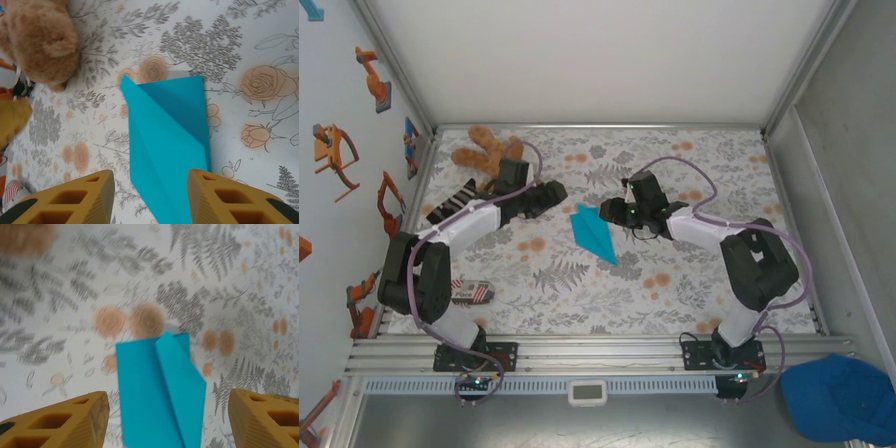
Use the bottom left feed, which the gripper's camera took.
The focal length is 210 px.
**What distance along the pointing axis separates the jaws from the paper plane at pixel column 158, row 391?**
about 10.2 cm

